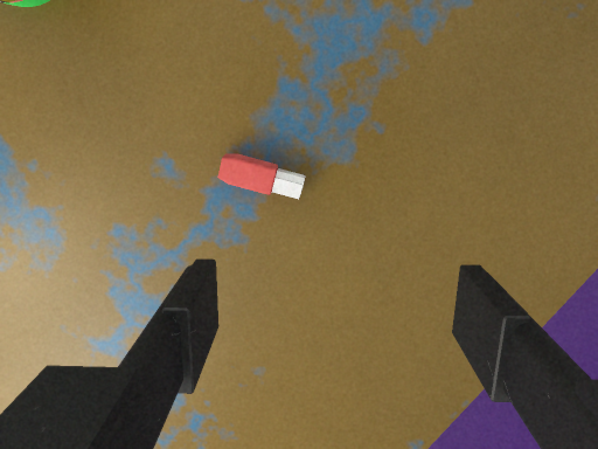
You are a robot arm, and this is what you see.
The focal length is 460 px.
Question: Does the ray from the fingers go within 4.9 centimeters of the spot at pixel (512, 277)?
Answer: No

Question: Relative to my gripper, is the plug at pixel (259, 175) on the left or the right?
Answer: The plug at pixel (259, 175)? left.

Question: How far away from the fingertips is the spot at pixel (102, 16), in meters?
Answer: Roughly 0.178 meters.

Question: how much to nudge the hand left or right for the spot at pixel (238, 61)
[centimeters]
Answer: Something like 4.4 centimeters left.

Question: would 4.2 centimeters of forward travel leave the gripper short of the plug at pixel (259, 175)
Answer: Yes

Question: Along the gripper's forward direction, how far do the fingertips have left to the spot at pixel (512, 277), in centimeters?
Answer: 10.4 centimeters along the approach axis.

